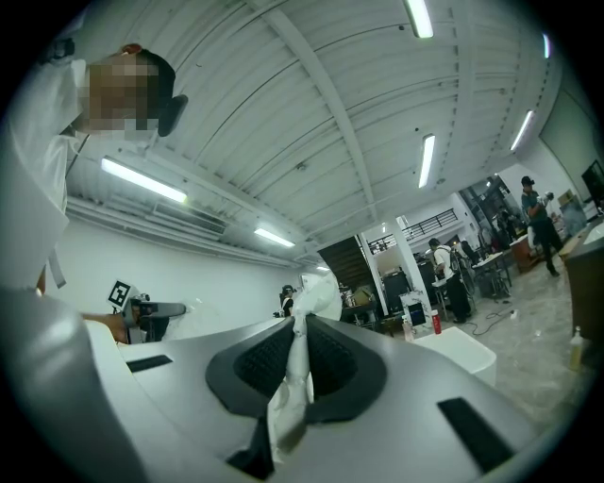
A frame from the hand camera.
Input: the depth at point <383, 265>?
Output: ~4.57 m.
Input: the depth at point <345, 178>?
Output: ~2.25 m.
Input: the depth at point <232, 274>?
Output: ~3.14 m.
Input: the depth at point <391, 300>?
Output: ~3.05 m.
